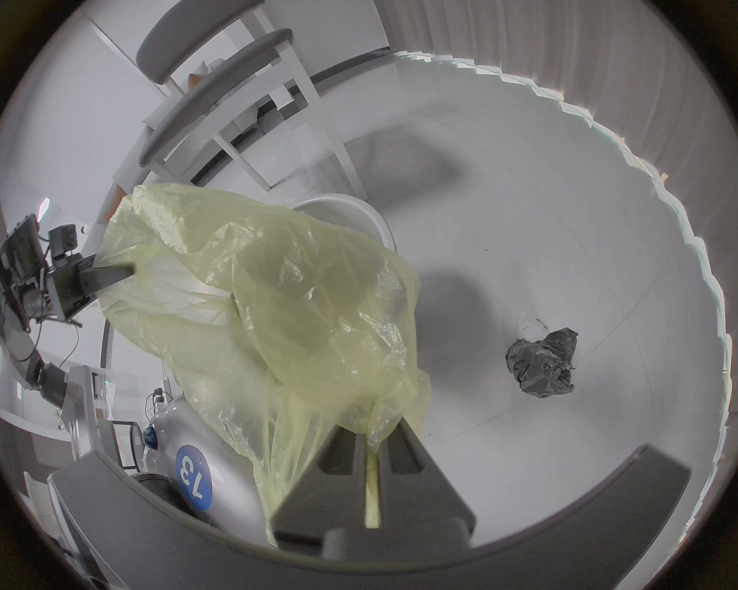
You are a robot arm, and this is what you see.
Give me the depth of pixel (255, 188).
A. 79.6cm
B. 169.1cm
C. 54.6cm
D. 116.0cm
A.
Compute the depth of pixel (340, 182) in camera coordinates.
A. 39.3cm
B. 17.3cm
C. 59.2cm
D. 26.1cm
C.
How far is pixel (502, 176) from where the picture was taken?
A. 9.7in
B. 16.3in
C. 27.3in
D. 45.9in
B.
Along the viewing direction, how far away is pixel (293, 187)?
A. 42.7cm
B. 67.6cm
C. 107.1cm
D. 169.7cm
B.
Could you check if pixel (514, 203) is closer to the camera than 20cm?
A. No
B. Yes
A.
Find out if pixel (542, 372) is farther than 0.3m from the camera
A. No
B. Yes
A.
